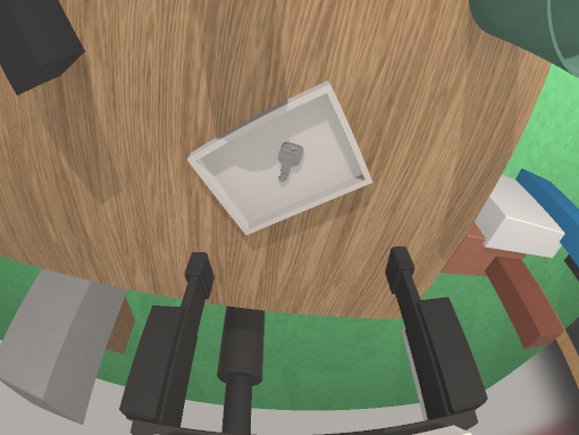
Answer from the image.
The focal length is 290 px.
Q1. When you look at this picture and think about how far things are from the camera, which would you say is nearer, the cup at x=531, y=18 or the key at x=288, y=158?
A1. The cup.

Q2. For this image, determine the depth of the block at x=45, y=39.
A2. Approximately 5.3 in.

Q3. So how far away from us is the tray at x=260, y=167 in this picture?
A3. Approximately 9.9 in.

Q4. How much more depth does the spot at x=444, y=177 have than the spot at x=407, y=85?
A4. Approximately 2.0 in.

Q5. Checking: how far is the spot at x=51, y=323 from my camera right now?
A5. Approximately 23.2 in.

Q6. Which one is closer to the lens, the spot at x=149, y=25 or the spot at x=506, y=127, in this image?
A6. The spot at x=149, y=25.

